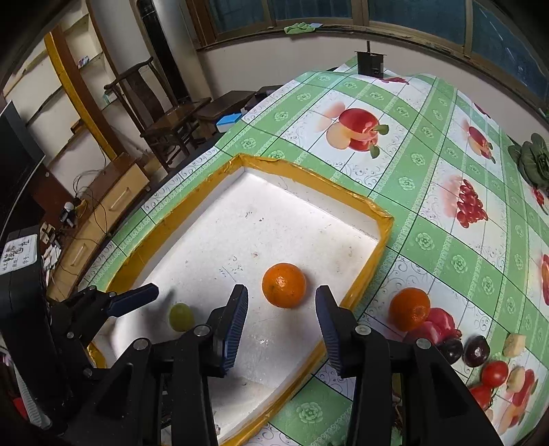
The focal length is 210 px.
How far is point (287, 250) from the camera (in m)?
0.200
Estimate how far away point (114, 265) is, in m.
0.208
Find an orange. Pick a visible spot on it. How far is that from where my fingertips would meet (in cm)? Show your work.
Where the fingertips would meet: pixel (281, 294), depth ≈ 12.9 cm
Orange: pixel (284, 284), depth ≈ 15.4 cm
Ahead = object depth - fingertip depth = 15.4 - 12.9 = 2.5 cm
Right of the fingertips ≈ 0.2 cm
Down from the fingertips ≈ -0.1 cm
Total distance = √(ahead² + right² + down²) = √(2.5² + 0.2² + (-0.1)²) = 2.5 cm
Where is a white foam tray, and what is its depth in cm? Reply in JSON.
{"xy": [258, 220], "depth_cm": 22.1}
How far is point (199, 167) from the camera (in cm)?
26.6
